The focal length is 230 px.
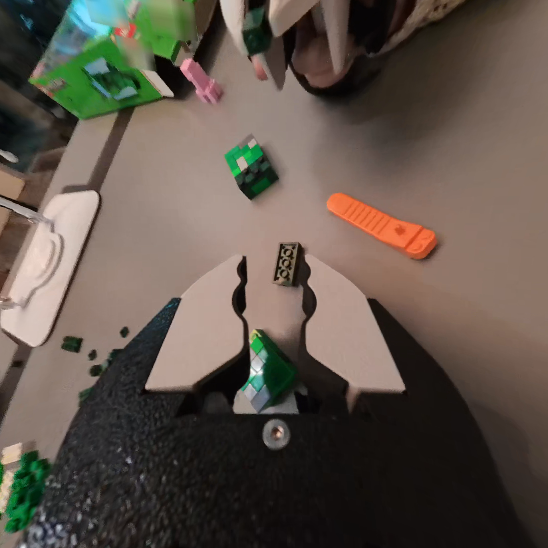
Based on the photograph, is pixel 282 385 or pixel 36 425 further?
pixel 36 425

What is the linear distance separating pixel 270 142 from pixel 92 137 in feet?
1.273

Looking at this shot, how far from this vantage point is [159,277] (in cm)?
23.5

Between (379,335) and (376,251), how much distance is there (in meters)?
0.086

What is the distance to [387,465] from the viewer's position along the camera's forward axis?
0.045 m

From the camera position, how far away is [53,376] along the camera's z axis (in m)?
0.269

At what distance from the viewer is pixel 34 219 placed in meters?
0.356

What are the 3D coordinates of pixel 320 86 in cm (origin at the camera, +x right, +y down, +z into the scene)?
(3.6, -14.6, 17.8)

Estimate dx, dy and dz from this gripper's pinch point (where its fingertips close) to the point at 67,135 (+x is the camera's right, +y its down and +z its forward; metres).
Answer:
(-2.114, -1.410, 2.206)

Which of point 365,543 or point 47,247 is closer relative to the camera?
point 365,543

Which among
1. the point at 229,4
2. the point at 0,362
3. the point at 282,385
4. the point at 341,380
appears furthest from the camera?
the point at 0,362

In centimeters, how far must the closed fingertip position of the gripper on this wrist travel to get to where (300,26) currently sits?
14.7

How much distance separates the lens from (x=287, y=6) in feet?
0.260

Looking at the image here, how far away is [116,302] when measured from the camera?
0.837ft

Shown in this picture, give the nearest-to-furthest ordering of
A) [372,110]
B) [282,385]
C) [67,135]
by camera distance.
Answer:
[282,385]
[372,110]
[67,135]

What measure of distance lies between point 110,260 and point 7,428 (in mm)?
242

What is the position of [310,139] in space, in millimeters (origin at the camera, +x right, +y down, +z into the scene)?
(32, -115, 197)

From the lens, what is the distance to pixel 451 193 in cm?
14.0

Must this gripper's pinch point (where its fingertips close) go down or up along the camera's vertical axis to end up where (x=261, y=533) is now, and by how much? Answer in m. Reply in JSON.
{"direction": "down", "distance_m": 0.052}

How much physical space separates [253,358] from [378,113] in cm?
20.2

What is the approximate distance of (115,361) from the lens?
2.69 inches

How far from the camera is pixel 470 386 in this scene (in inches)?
4.49

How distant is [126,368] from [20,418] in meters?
0.365

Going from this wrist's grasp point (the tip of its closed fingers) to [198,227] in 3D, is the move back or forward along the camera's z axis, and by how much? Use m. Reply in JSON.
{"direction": "forward", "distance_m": 0.085}

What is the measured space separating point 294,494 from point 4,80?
135.99 inches

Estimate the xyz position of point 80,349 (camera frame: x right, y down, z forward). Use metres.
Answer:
(-0.218, 0.086, 0.260)

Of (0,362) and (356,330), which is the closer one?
(356,330)
